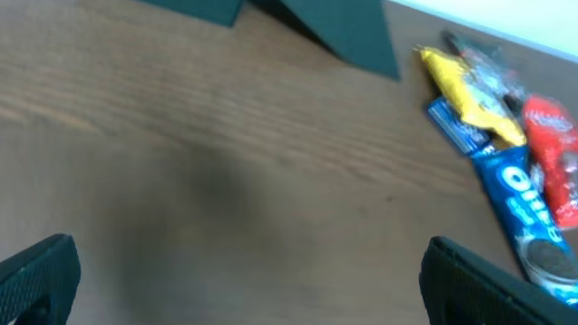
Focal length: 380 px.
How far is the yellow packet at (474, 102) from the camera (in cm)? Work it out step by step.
True size ~ 17.7 cm
Edges: (421, 47), (515, 145)
Size in pixels = sqrt((515 - 421)**2 + (145 - 47)**2) = 136 px
Depth = focal length * true size / size in pixels = 380 * 17.7 / 136 = 49.5 cm
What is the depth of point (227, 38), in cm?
43.8
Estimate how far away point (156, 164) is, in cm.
32.4
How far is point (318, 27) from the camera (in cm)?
45.3
